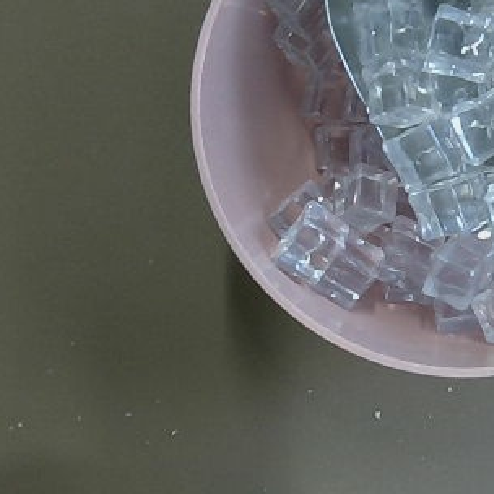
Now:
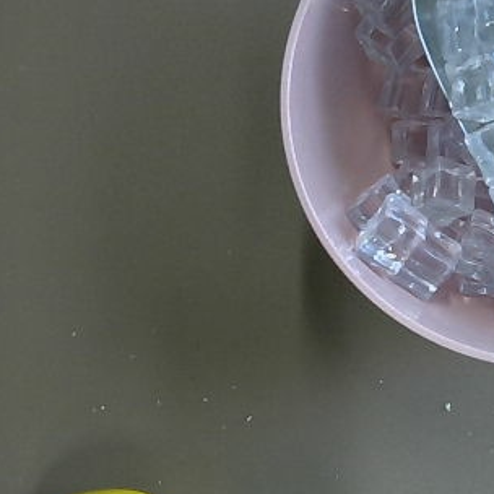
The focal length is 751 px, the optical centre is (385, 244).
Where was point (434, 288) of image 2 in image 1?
[358, 296]
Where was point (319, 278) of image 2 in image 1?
[245, 287]
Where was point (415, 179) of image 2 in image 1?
[336, 185]
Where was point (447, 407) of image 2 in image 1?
[377, 415]
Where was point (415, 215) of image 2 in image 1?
[335, 223]
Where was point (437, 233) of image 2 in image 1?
[360, 240]
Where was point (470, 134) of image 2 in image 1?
[388, 140]
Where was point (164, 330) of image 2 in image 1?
[84, 343]
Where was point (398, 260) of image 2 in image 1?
[320, 269]
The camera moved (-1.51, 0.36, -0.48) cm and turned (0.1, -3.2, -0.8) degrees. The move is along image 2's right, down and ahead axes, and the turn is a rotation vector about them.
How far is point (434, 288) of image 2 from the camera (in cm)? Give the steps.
Same point in image 1: (358, 296)
Lens distortion: small
Without the rotation = (358, 296) rotated by (-0.1, 3.2, 0.8) degrees = (399, 297)
Disparity in x = 399 - 434 = -35 px
Pixels from centre = 399 - 385 = 14 px
Depth = (focal length × move right - pixels from centre × move ahead) / disparity = (751 × (-1.51) - 14 × (-0.48)) / (-35) = (-1134.01 - (-6.72)) / (-35) = -1127.29 / (-35) = 32.2 cm
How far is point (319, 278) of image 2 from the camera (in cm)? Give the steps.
Same point in image 1: (245, 287)
Lens distortion: small
Without the rotation = (245, 287) rotated by (-0.1, 3.2, 0.8) degrees = (287, 286)
Disparity in x = 287 - 319 = -32 px
Pixels from centre = 287 - 385 = -98 px
Depth = (focal length × move right - pixels from centre × move ahead) / disparity = (751 × (-1.51) - (-98) × (-0.48)) / (-32) = (-1134.01 - 47.04) / (-32) = -1181.05 / (-32) = 36.9 cm
